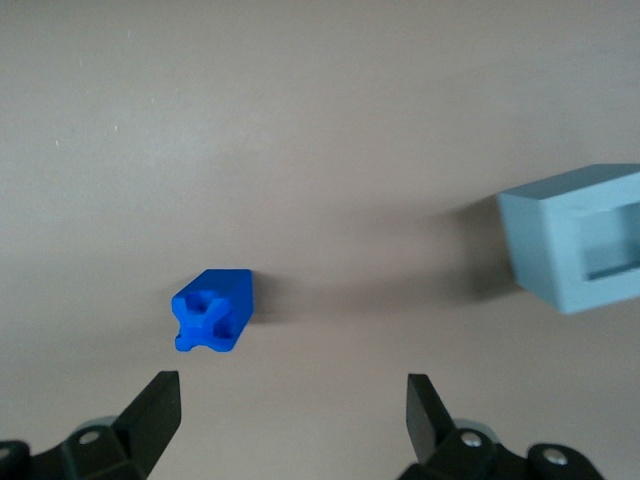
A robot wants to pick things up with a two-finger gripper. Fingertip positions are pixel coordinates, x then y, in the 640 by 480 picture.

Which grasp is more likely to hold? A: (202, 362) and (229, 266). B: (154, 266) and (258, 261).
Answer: A

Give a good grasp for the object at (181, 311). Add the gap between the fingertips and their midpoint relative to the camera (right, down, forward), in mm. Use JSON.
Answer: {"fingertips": [[159, 313], [261, 312]], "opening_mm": 85, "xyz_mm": [-94, 60, 315]}

